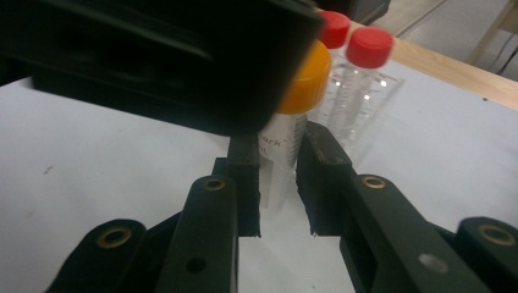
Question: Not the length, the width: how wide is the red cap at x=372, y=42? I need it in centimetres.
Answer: approximately 1.9 centimetres

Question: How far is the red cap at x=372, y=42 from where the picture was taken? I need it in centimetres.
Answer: approximately 12.4 centimetres

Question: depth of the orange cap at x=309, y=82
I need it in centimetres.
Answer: approximately 5.6 centimetres

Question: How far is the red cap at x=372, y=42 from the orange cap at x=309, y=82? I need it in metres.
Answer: approximately 0.087 metres

